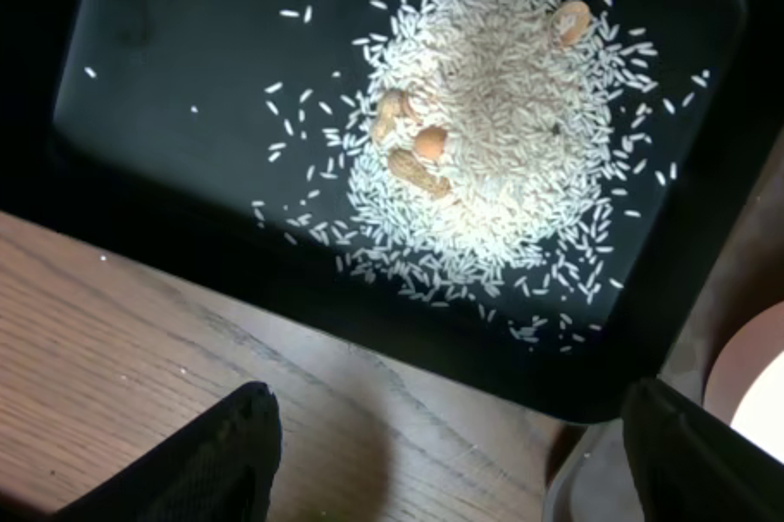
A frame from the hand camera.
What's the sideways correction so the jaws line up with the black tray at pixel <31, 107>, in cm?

Measured sideways from the fingers, the position of the black tray at pixel <31, 107> is 16.4 cm to the left.

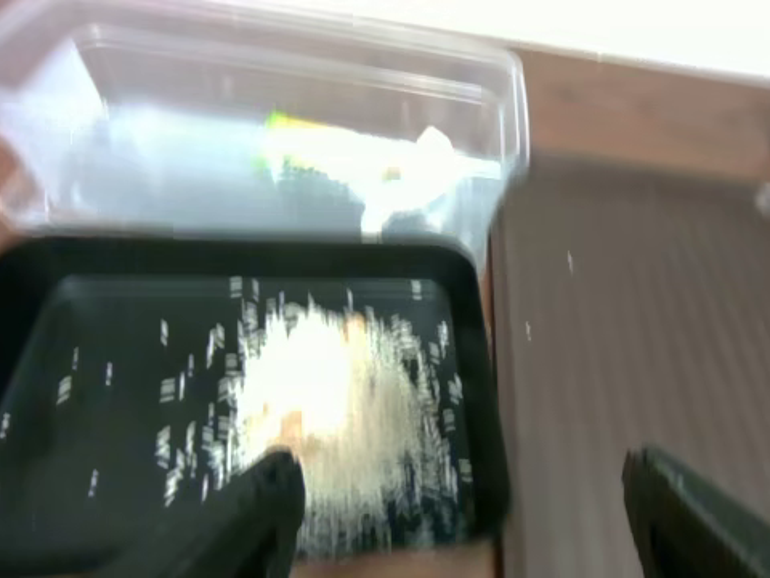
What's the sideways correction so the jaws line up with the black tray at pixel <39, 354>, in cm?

Measured sideways from the fingers, the position of the black tray at pixel <39, 354> is 23.5 cm to the left.

